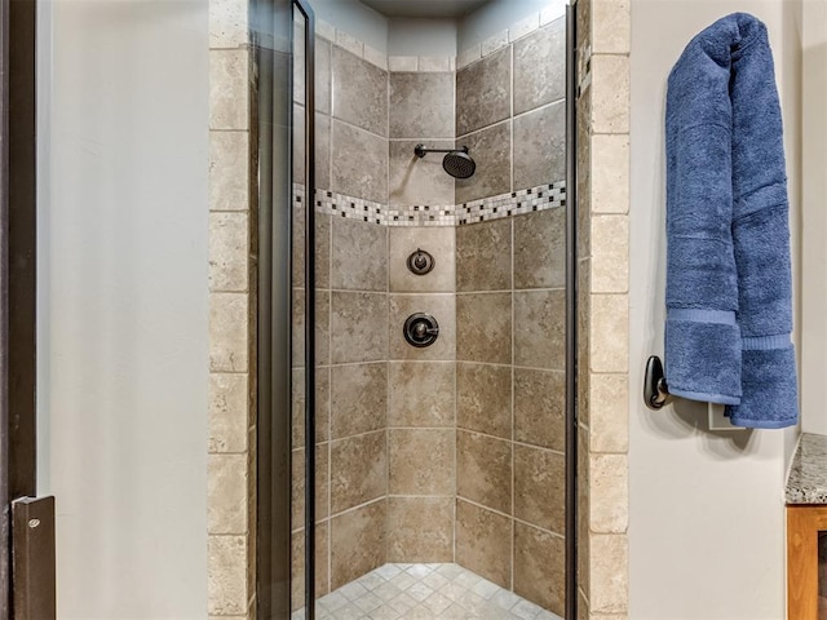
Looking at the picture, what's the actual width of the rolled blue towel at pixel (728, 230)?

about 0.26 m

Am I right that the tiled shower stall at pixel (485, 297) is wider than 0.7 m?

yes

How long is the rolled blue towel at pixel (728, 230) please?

about 0.91 m

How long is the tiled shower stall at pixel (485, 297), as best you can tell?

about 2.05 m

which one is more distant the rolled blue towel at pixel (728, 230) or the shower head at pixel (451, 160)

the shower head

